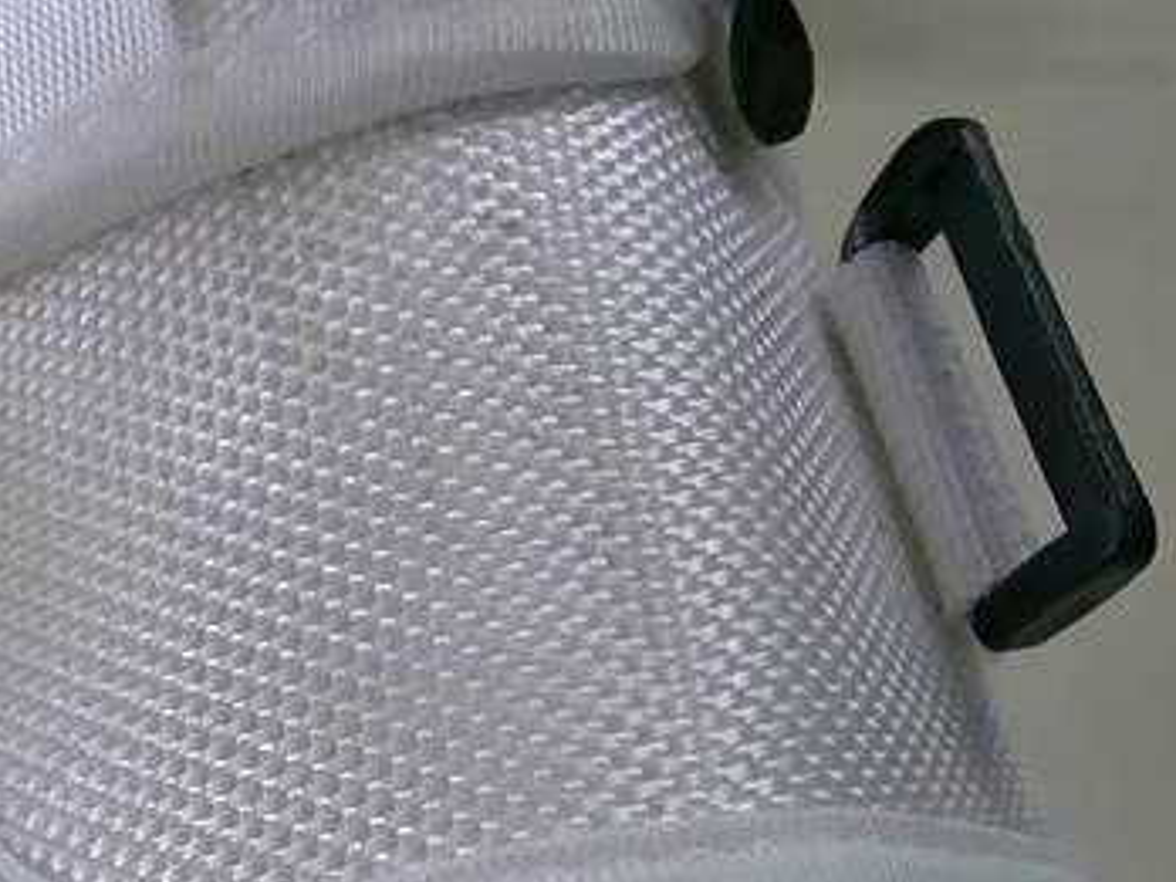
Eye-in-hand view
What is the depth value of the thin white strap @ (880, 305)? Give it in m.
0.099 m
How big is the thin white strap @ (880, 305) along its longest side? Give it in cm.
2.7 cm
